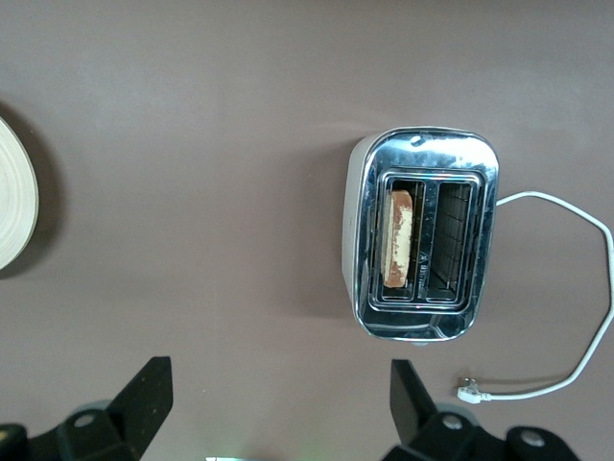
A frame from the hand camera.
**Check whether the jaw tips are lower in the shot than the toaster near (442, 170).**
yes

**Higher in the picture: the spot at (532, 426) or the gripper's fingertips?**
the gripper's fingertips

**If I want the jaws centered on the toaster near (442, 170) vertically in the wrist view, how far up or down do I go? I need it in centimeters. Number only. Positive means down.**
-9.8

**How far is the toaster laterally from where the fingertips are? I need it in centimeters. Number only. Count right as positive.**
+15.6

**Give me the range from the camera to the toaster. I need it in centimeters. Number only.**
39.8

